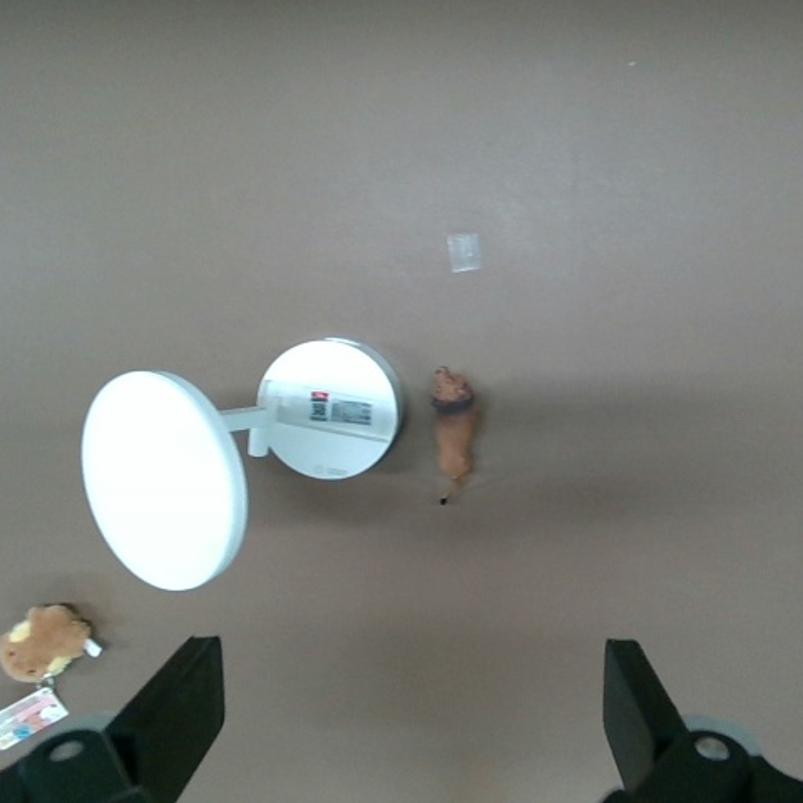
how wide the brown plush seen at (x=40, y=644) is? About 57 millimeters
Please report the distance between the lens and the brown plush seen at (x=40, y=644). About 610 millimeters
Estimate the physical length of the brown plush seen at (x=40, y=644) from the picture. About 80 millimeters
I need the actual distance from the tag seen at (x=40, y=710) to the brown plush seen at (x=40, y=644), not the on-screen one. About 96 millimeters
